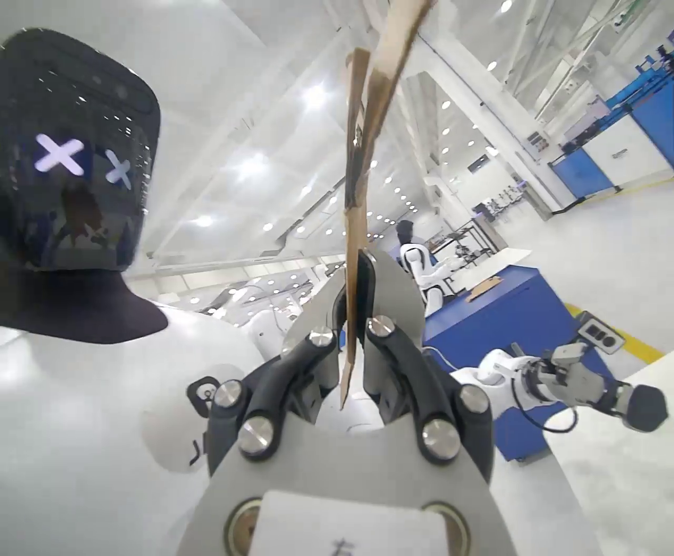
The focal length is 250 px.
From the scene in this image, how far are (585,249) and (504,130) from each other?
7.115 feet

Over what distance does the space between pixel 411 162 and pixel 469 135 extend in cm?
133.6

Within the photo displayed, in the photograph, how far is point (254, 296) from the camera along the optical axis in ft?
18.611

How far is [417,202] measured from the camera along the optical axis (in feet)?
21.478

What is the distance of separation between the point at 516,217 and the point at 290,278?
523.3cm

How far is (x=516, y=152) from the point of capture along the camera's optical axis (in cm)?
400.7

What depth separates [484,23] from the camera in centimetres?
374.5

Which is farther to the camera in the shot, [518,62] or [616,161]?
[518,62]

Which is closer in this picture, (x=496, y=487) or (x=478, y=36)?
(x=496, y=487)

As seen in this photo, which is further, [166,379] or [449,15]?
[449,15]

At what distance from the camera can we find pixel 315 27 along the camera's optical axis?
9.933 ft

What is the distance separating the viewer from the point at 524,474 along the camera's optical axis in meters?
1.083

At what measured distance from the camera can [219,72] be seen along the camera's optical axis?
9.128 ft

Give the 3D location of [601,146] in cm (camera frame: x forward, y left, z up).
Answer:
(353.5, -385.1, 176.8)

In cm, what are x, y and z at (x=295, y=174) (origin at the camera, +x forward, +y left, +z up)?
(468.2, 86.8, 170.4)

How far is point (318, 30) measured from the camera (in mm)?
3081

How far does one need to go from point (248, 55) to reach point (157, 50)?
0.977 metres

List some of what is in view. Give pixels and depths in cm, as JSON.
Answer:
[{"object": "white torso", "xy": [106, 421], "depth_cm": 14.4}]
